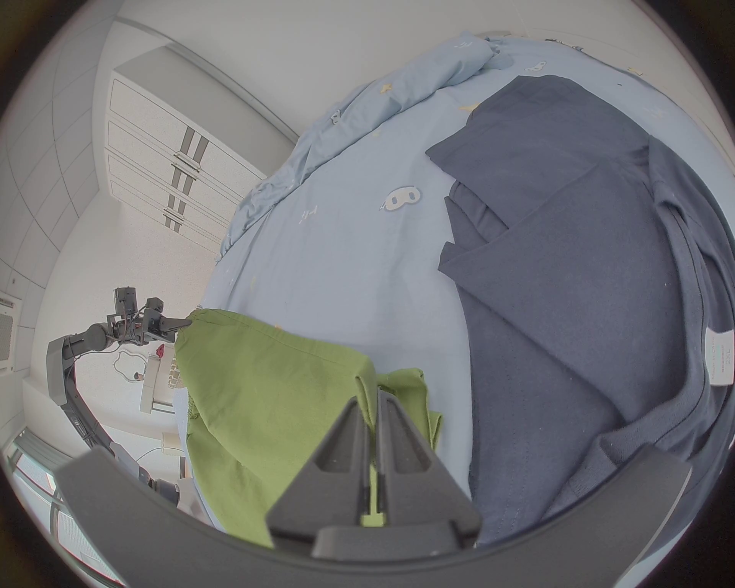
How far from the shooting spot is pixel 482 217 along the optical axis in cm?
13.6

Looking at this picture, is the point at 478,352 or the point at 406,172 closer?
the point at 478,352

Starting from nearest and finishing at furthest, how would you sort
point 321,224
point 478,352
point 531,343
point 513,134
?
point 531,343 → point 478,352 → point 513,134 → point 321,224

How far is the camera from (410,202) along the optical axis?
0.198 metres

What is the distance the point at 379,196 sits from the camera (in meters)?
0.236

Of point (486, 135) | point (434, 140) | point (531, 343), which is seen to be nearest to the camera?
point (531, 343)

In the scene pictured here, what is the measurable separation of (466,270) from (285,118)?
5.849 feet

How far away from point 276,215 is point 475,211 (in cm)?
55.3

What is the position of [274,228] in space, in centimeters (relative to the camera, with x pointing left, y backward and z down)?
(24.5, -48.6, -17.6)

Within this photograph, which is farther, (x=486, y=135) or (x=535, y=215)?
(x=486, y=135)

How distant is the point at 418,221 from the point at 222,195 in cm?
171.2

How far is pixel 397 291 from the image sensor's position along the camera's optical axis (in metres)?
0.163

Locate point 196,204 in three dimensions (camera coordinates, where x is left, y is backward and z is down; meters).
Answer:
(1.471, -1.295, -0.777)

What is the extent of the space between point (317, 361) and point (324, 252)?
0.150 meters

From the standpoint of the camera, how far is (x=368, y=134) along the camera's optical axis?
0.392m

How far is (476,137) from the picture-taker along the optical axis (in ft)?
0.540

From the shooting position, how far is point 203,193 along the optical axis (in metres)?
1.189

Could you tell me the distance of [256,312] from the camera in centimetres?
33.0

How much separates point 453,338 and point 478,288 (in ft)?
0.119

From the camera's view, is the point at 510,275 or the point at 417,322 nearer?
the point at 510,275

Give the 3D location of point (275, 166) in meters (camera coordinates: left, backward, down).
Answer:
(0.631, -1.153, -0.882)

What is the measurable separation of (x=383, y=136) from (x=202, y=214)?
191.5 centimetres

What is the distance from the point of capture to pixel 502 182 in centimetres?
13.1
